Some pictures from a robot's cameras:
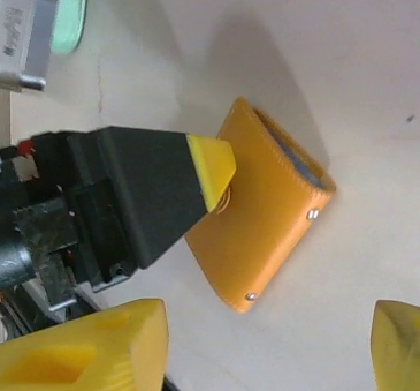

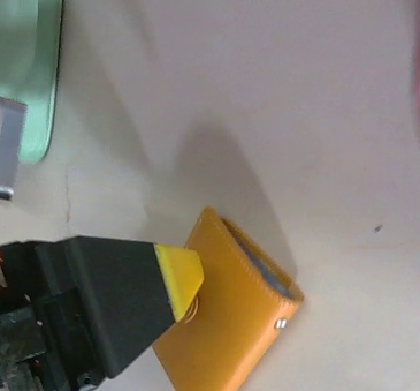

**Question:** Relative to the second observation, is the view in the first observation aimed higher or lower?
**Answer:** lower

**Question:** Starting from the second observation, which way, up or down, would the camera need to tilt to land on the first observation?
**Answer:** down

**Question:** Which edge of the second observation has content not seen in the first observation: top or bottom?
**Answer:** top

